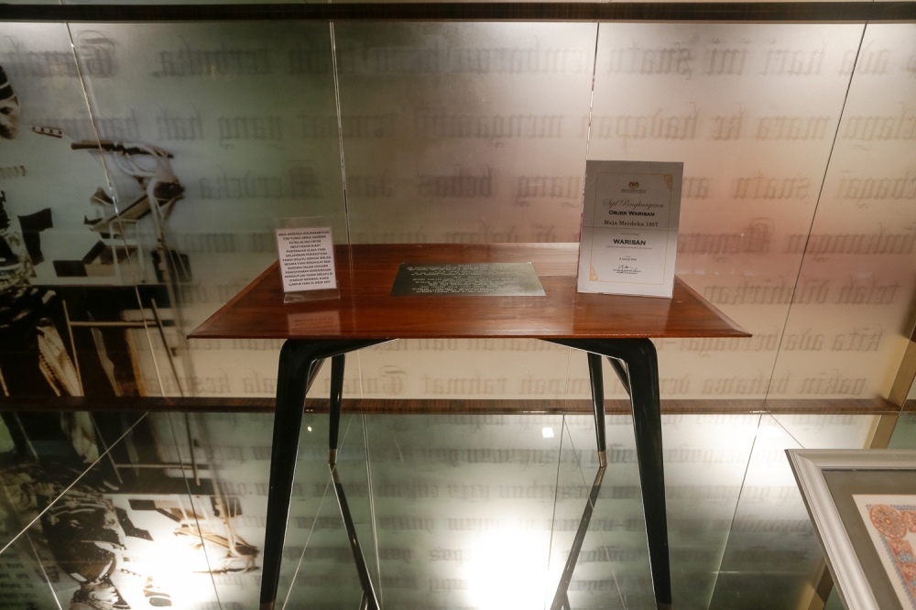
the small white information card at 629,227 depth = 1.35m
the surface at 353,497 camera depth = 1.77m
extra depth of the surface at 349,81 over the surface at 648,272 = 0.47m
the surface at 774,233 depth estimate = 2.01m
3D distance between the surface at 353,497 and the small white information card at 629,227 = 1.09m
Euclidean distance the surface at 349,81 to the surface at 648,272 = 1.08m
